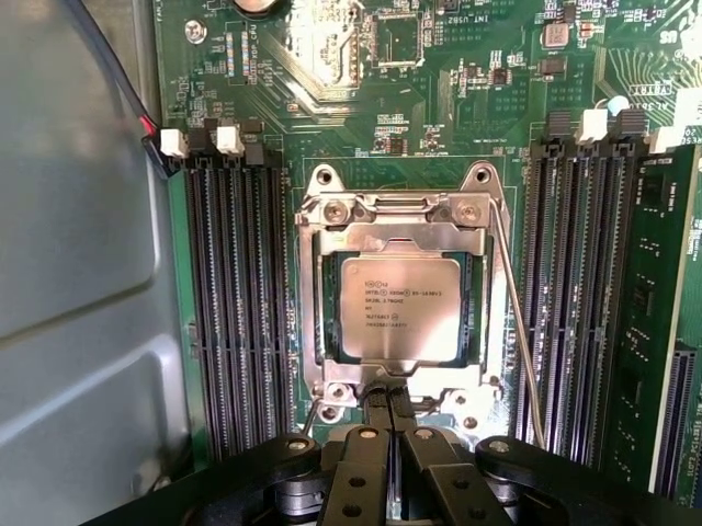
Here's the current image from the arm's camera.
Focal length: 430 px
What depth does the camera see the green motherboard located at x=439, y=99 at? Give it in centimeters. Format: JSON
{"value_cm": 14.8}
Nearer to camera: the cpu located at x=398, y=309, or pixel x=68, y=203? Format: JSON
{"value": "pixel x=68, y=203"}
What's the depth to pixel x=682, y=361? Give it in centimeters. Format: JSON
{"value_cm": 14.4}
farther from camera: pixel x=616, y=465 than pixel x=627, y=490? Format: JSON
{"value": true}
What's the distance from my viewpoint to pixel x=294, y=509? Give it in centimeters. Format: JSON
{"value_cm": 9.3}
